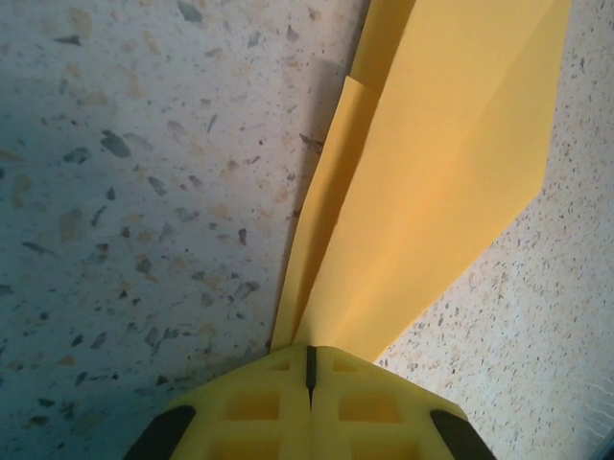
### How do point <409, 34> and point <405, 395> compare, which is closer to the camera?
point <405, 395>

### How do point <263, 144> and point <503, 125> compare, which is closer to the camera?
point <263, 144>

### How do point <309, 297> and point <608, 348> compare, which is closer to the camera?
point <309, 297>

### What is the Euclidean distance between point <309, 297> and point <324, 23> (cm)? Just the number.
6.2

